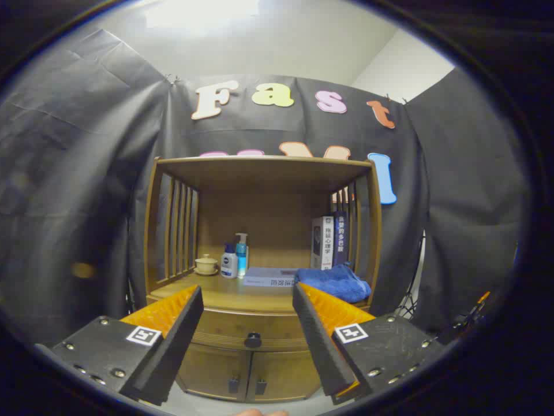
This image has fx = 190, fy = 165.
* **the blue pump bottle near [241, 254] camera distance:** 0.618 metres.
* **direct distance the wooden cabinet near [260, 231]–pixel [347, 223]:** 0.324 metres.
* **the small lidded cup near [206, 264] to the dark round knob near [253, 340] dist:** 0.357 metres.
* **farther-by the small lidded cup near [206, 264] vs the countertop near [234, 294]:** 0.145 metres.
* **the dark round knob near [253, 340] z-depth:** 0.297 metres.
